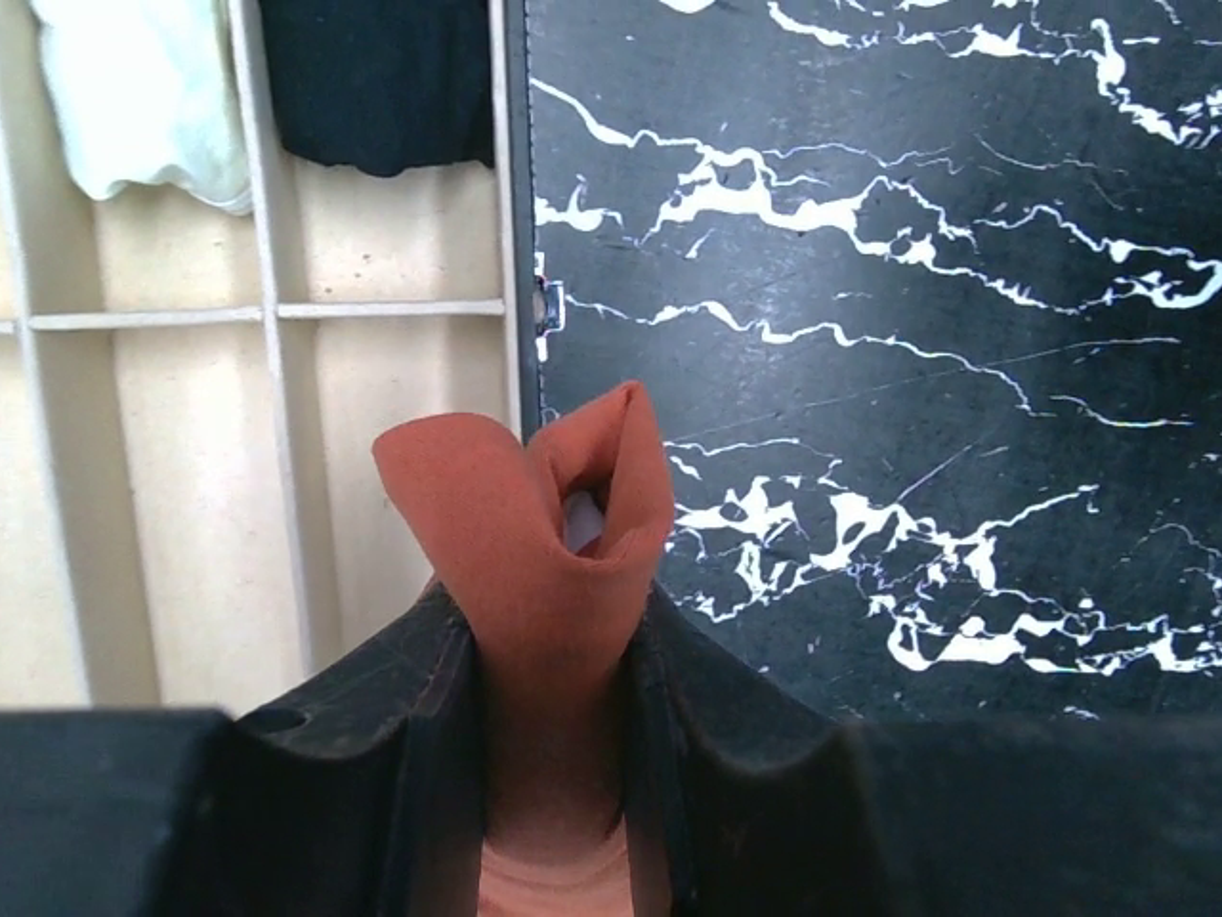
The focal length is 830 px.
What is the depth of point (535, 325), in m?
0.207
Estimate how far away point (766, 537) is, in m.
0.277
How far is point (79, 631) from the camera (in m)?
0.213
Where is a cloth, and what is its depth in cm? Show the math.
Position in the image: (377, 62)
Edge pixels: (272, 88), (491, 88)
Apparent span = 491 − 272 = 219 px
Actual span ≈ 5.2 cm
Distance from the camera = focal length × actual span / apparent span = 830 × 5.2 / 219 = 19.7 cm
